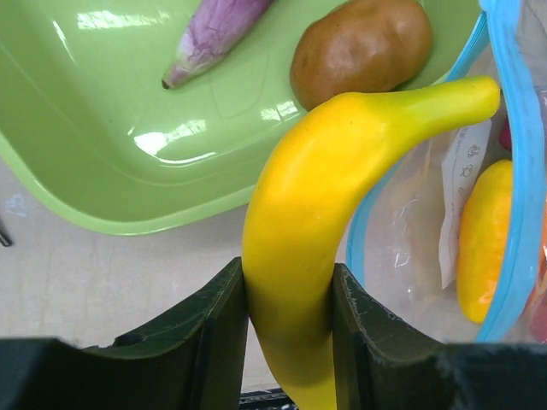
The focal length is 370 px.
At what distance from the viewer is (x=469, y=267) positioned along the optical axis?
24.6 centimetres

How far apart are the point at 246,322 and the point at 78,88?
217 millimetres

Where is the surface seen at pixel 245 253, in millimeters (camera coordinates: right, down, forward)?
(-9, 16, 122)

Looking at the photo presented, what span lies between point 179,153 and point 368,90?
14.2cm

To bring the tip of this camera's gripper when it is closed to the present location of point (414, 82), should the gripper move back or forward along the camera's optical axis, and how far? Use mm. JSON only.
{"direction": "forward", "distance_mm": 67}

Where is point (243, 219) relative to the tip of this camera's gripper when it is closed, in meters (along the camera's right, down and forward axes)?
(-0.030, -0.014, 0.139)

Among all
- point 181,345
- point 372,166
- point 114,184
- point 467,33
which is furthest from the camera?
point 114,184

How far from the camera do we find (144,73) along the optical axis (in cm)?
26.7

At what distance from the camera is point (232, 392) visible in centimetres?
10.9

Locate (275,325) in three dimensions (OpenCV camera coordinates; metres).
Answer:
(0.001, 0.041, 0.126)

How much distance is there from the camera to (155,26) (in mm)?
262

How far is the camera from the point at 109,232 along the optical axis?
207 mm

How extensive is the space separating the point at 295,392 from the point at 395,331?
83mm

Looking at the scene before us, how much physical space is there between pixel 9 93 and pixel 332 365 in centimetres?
22.3

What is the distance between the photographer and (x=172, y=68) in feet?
0.826

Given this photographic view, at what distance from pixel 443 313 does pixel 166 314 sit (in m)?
0.269

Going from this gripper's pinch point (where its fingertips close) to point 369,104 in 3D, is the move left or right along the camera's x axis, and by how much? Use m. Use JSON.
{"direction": "right", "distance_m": 0.020}

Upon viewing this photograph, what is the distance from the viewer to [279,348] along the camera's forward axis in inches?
5.15

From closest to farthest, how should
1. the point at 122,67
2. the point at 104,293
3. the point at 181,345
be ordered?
the point at 181,345 < the point at 122,67 < the point at 104,293

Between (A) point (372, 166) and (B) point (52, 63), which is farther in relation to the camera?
(B) point (52, 63)

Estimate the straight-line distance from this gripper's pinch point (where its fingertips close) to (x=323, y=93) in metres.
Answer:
0.119

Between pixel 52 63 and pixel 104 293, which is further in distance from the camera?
pixel 104 293

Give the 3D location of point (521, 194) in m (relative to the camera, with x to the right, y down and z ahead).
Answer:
(0.077, -0.003, 0.106)

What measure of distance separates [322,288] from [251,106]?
7.09 inches

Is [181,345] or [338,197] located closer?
[181,345]

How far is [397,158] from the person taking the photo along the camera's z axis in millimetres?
108

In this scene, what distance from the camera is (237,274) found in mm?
124
